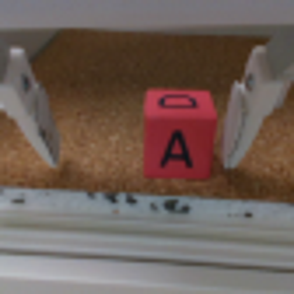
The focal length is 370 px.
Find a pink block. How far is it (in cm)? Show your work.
Location: (183, 131)
Endpoints: (180, 92), (180, 176)
Span in pixels = 176 − 92 = 84 px
Real span ≈ 4.4 cm
Distance from the camera = focal length × real span ÷ span in pixels = 370 × 4.4 ÷ 84 = 19.4 cm
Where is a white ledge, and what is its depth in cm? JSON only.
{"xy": [141, 211], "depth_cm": 18.9}
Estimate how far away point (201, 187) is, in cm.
18.7
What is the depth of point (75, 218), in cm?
18.4
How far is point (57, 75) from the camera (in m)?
0.318
